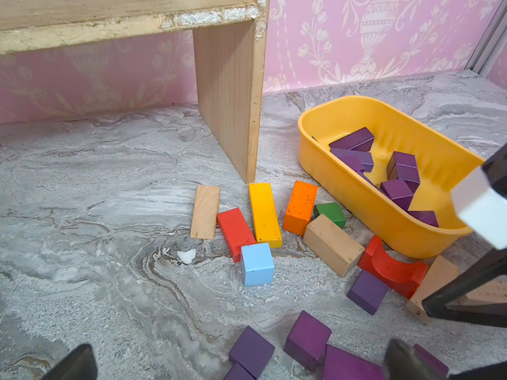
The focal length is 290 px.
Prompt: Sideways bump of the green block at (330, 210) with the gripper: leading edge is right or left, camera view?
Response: Right

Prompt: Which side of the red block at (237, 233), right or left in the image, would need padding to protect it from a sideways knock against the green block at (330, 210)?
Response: Right

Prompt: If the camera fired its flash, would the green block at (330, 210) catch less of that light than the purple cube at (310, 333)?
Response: Yes

